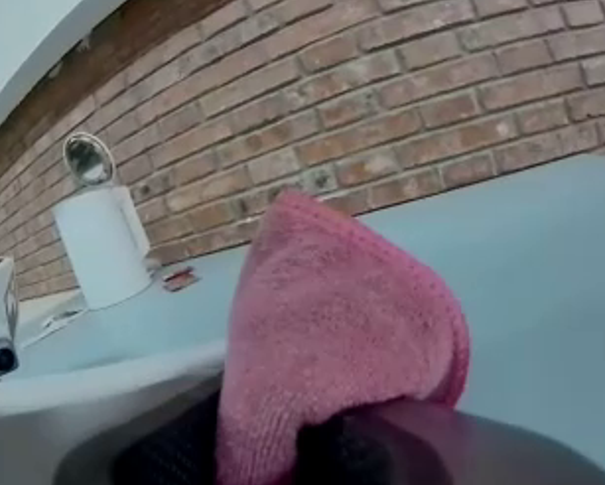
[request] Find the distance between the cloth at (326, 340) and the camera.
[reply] 88mm.
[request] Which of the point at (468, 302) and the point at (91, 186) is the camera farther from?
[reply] The point at (91, 186).
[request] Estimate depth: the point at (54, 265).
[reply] 849mm.
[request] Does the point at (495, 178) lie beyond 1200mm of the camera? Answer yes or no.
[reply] No.
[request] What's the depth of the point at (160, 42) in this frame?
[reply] 559mm.
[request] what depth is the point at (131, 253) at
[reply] 521mm.
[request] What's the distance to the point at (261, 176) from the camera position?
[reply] 604mm.
